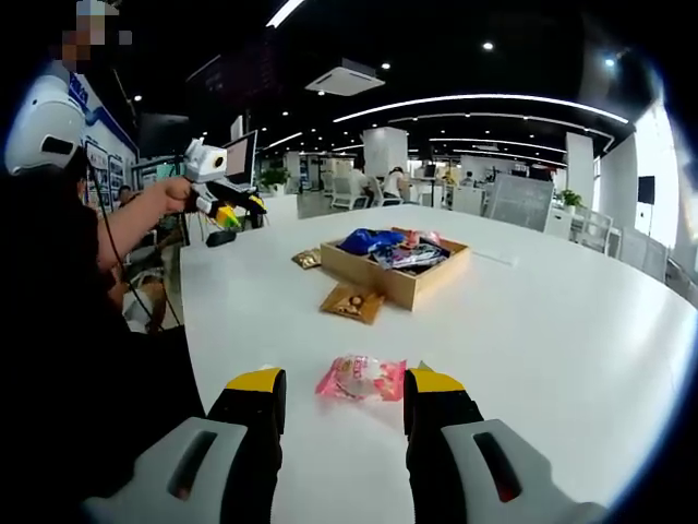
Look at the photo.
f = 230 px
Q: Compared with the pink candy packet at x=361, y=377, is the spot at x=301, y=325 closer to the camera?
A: no
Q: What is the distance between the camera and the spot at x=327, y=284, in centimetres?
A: 36.2 centimetres
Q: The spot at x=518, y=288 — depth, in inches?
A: 12.3 inches
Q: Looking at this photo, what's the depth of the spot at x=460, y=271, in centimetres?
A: 37.0 centimetres
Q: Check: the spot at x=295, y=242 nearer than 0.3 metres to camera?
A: no
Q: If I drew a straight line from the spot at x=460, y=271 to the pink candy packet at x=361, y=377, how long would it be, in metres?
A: 0.295 metres
